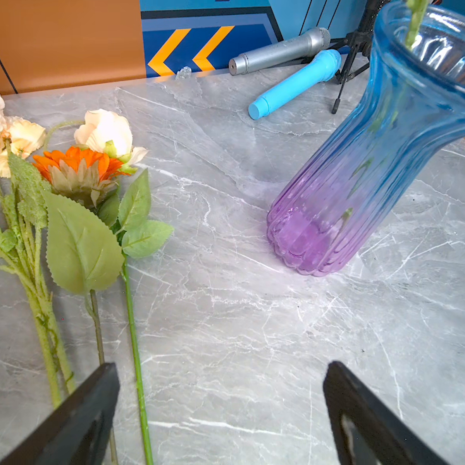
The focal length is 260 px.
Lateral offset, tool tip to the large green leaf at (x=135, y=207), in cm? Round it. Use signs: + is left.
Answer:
9
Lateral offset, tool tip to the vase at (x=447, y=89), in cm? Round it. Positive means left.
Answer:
-11
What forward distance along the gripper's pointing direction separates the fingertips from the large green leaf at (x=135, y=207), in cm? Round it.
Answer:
19
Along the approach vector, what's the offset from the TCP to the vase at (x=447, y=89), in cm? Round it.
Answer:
8
